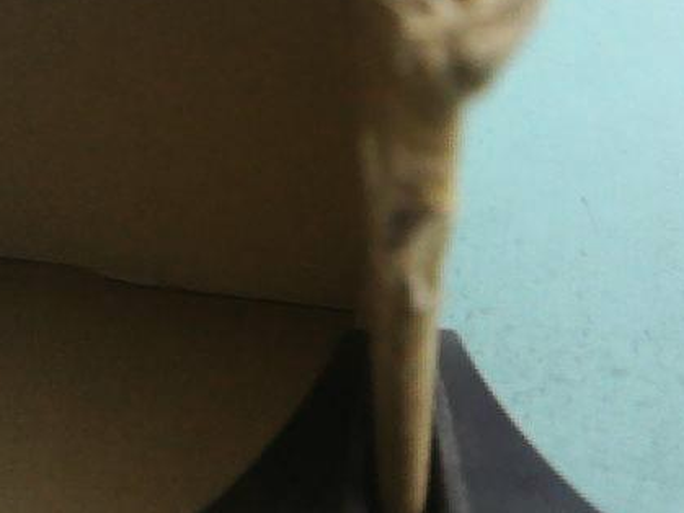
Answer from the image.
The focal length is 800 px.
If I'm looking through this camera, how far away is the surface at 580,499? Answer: 7.9 centimeters
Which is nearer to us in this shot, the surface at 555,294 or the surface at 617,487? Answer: the surface at 617,487
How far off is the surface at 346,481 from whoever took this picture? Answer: 8.1 centimeters
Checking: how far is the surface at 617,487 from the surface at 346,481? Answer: 19.1 centimeters
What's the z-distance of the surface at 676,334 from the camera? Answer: 27.8 centimeters
